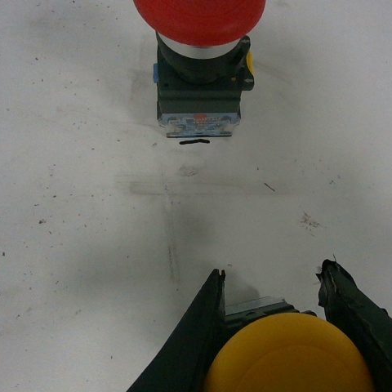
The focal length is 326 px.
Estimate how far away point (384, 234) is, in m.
0.159
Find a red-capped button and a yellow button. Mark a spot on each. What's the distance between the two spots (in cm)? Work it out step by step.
Red-capped button: at (199, 49), depth ≈ 9.7 cm
Yellow button: at (290, 355), depth ≈ 6.8 cm
Difference in the image plane ≈ 8.1 cm
Depth difference = 9.7 - 6.8 = 2.9 cm
Total distance = √(difference in the image plane² + depth difference²) = √(8.1² + 2.9²) = 8.6 cm
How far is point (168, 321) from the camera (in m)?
0.138
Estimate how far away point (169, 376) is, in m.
0.060
